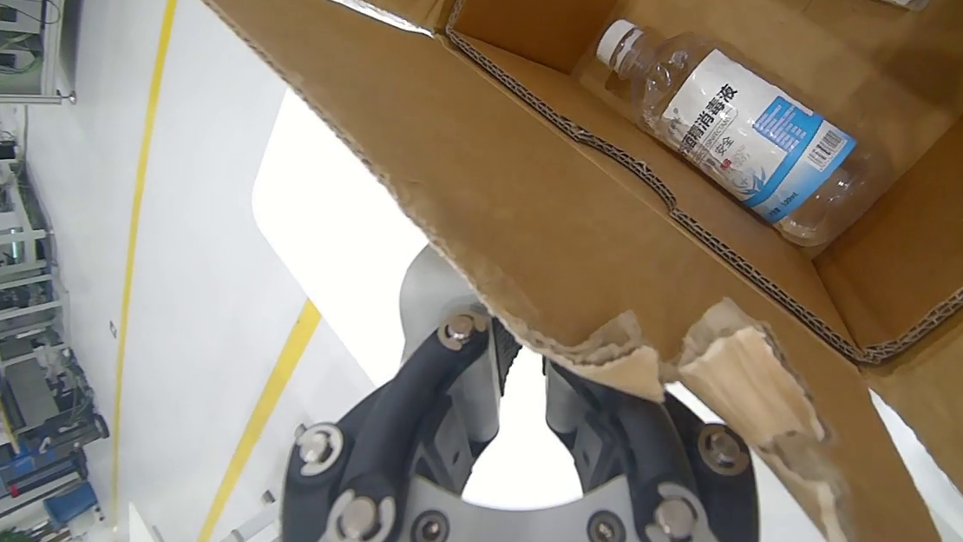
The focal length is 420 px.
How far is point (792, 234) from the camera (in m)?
0.231
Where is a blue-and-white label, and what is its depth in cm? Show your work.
Location: (764, 147)
Edge pixels: (683, 86), (819, 186)
Span in the image = √((819 − 683)² + (186 − 86)²) = 169 px
True span ≈ 9.0 cm
Depth = focal length × true span ÷ span in the image = 420 × 9.0 ÷ 169 = 22.4 cm
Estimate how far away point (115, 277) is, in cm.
252.6
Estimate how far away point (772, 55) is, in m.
0.261
